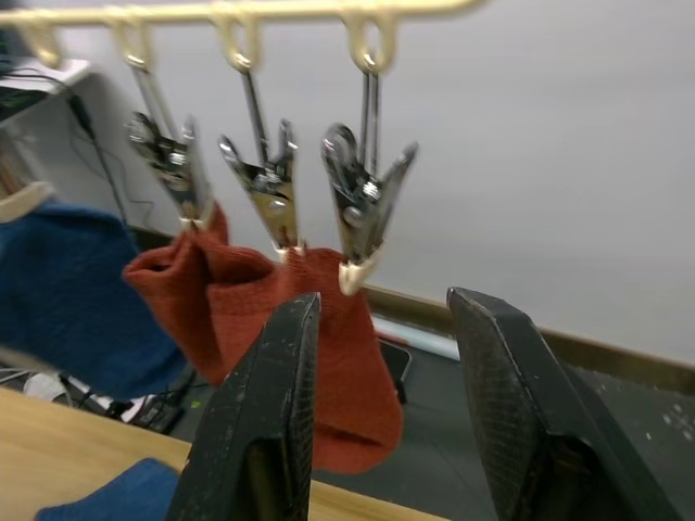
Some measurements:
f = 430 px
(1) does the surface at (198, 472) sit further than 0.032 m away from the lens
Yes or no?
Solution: Yes.
